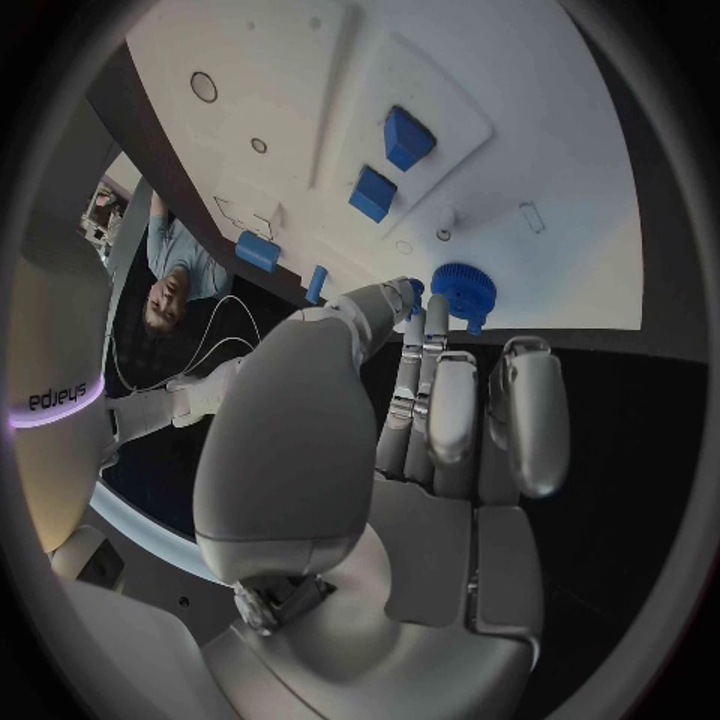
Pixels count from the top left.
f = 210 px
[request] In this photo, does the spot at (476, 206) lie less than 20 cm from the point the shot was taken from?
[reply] Yes
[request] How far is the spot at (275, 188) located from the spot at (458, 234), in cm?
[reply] 15.4 cm
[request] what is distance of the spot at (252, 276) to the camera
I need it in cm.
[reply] 55.1 cm
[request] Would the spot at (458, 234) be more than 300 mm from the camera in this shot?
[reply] No
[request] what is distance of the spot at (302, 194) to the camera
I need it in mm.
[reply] 145 mm
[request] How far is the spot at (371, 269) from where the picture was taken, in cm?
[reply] 21.8 cm
